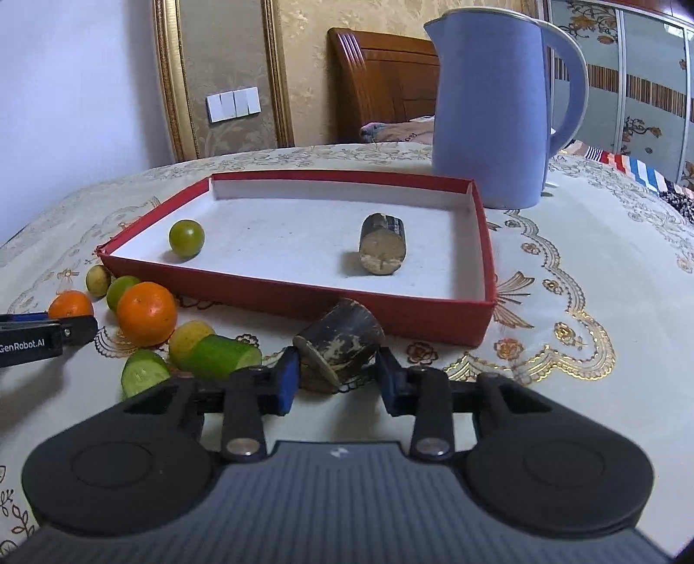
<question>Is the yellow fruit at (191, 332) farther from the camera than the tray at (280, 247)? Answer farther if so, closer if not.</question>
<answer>closer</answer>
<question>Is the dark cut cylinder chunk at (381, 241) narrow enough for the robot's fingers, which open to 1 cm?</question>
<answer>no</answer>
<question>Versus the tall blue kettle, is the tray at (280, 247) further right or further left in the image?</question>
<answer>left</answer>
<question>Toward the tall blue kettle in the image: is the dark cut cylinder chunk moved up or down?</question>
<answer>up</answer>
